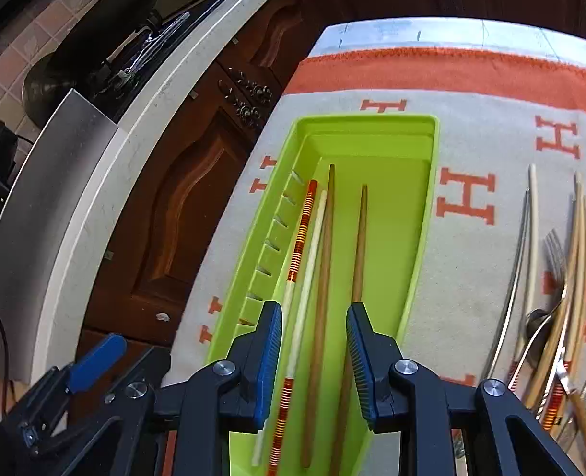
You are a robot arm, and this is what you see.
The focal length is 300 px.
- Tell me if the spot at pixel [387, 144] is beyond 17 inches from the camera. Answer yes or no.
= no
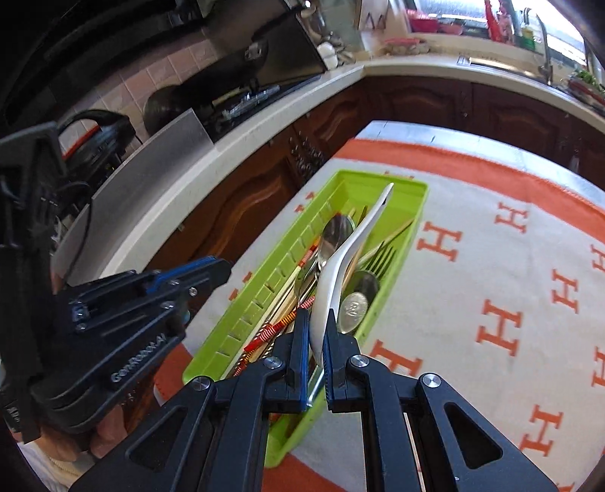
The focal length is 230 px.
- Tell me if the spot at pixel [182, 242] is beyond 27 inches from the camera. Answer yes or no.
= no
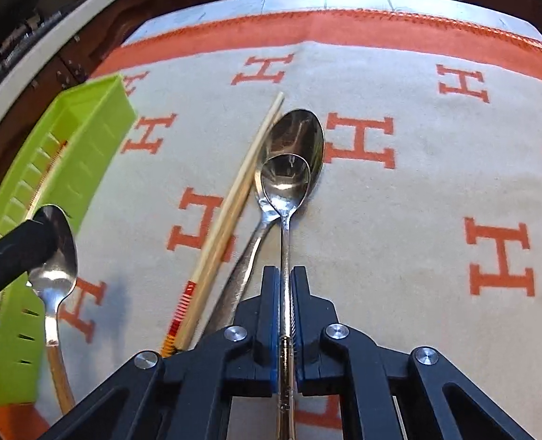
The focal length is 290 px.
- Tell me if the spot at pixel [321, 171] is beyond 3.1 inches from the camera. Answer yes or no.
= yes
